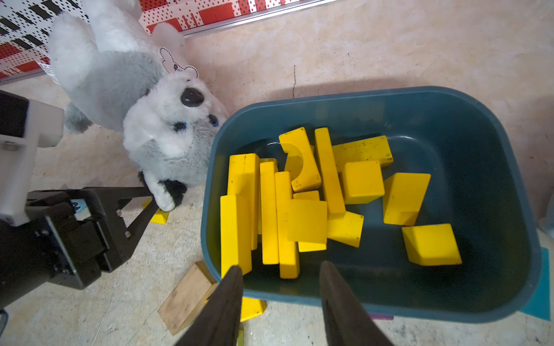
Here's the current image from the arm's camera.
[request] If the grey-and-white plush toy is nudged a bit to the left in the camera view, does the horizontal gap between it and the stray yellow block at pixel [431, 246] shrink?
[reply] No
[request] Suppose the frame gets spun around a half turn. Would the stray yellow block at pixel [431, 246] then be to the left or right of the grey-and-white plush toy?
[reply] Left
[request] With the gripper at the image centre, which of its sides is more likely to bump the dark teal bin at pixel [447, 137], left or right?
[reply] Right
